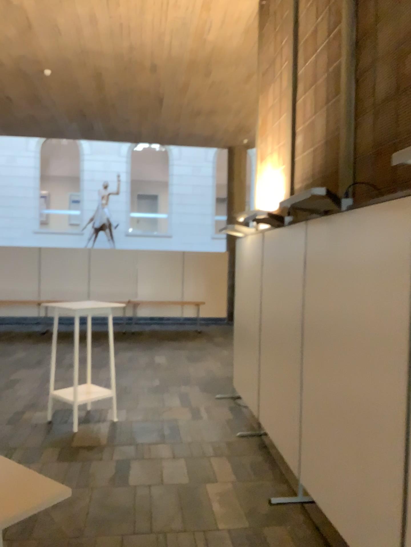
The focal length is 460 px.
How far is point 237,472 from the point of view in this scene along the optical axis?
352 centimetres

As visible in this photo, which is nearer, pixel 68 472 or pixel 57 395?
pixel 68 472

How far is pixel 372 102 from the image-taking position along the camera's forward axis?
280cm

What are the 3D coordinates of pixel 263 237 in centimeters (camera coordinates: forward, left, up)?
(429, -55, 28)

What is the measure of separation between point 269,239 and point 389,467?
2.32 meters

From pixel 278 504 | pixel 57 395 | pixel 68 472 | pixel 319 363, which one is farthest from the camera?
pixel 57 395

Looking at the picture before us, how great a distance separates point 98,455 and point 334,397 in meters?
2.13

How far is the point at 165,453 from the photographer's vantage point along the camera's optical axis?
12.6ft

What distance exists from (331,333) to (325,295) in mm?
246

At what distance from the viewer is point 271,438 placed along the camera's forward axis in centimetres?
393

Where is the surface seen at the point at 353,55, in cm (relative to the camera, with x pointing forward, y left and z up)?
(306, -99, 141)

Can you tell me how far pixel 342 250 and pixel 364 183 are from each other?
54 cm

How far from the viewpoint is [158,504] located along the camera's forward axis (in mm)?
3037

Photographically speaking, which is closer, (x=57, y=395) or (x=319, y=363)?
(x=319, y=363)

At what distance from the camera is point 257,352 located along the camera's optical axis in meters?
4.41

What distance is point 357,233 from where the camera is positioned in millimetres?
2443

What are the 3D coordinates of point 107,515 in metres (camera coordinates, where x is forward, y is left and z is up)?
(2.90, 0.62, -1.56)

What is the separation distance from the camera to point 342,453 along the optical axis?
2504 millimetres

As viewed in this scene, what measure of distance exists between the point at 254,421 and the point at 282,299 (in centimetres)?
156

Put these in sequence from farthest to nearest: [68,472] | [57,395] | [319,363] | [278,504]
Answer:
1. [57,395]
2. [68,472]
3. [278,504]
4. [319,363]

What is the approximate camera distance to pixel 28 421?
4398 millimetres

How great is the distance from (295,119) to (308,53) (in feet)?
1.80
